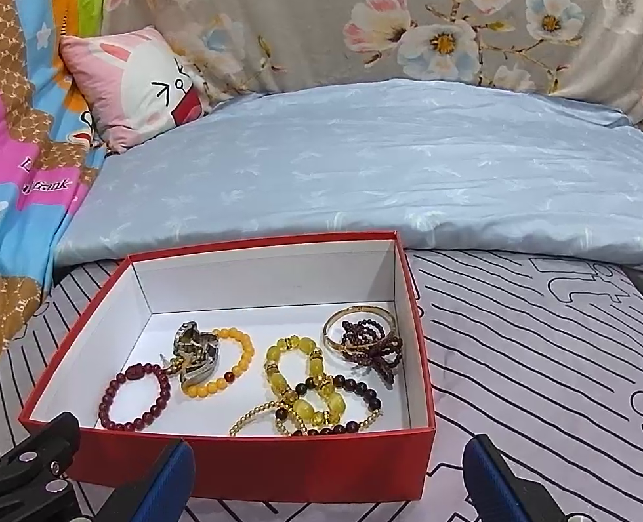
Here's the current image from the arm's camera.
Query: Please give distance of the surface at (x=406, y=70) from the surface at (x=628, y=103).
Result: about 0.649 m
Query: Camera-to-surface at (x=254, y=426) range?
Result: about 0.237 m
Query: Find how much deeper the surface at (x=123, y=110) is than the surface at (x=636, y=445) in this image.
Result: about 0.650 m
